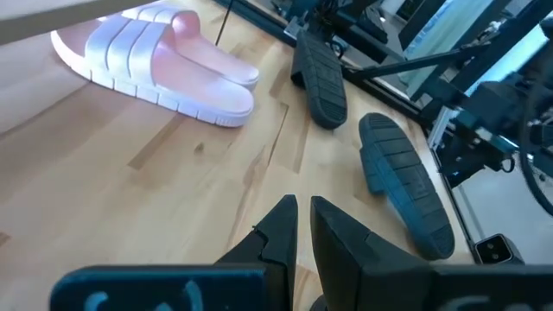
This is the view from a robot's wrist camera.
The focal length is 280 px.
Along the horizontal axis, is the end effector left of the black slide seen at [396, 175]? yes
Answer right or left: which side of the sole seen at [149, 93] is the gripper on in the image? right
Toward the pink slide seen at [117, 50]: must the black slide seen at [396, 175] shift left or right in the frame? left
Going by the picture alone, is the black slide seen at [396, 175] up or down from the sole? One word. down
